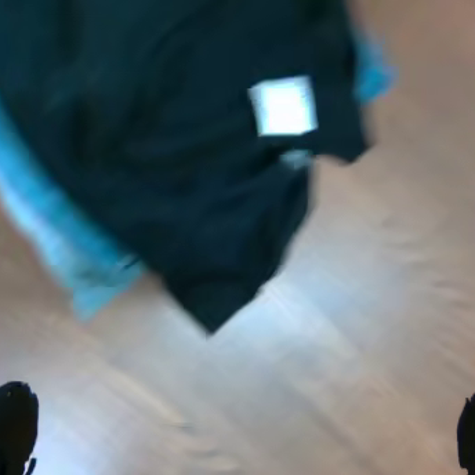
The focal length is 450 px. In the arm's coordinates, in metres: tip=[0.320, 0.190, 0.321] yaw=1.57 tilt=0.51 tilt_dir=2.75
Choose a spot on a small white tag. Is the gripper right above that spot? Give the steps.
Small white tag: pixel (282, 97)
Where the gripper would land: (184, 303)
Error right in the image ≈ 0.044 m
Error up in the image ≈ 0.116 m
Image right, in the arm's axes = (cos(yaw), sin(yaw)) = (cos(1.57), sin(1.57)) = (0.001, 1.000)
Image up, in the arm's axes = (-sin(yaw), cos(yaw)) = (-1.000, 0.001)
Move = error right × image right + error up × image up = 0.044 × (0.001, 1.000) + 0.116 × (-1.000, 0.001) = (-0.116, 0.044) m
New position = tip + move = (0.320, 0.190) + (-0.116, 0.044) = (0.204, 0.234) m
Distance to move = √((-0.116)² + 0.044²) = 0.124 m
Lined up (within 0.02 m)? 0.124 ≥ 0.02, so no
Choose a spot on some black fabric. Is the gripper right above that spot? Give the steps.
Black fabric: pixel (122, 76)
Where the gripper would land: (184, 303)
Error right in the image ≈ -0.039 m
Error up in the image ≈ 0.130 m
Image right, in the arm's axes = (cos(yaw), sin(yaw)) = (cos(1.57), sin(1.57)) = (0.001, 1.000)
Image up, in the arm's axes = (-sin(yaw), cos(yaw)) = (-1.000, 0.001)
Move = error right × image right + error up × image up = -0.039 × (0.001, 1.000) + 0.130 × (-1.000, 0.001) = (-0.130, -0.039) m
New position = tip + move = (0.320, 0.190) + (-0.130, -0.039) = (0.190, 0.151) m
Distance to move = √((-0.130)² + (-0.039)²) = 0.136 m
Lined up (within 0.02 m)? 0.136 ≥ 0.02, so no
